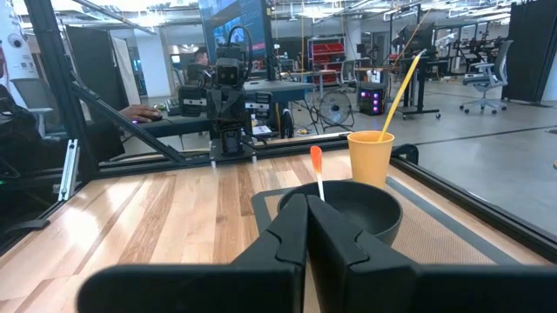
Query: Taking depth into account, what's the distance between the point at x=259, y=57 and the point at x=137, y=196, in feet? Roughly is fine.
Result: 2 ft
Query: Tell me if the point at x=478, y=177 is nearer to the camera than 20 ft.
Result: yes
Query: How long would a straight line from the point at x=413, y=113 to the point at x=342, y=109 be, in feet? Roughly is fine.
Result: 4 ft
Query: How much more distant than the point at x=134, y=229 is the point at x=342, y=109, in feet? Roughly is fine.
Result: 13 ft
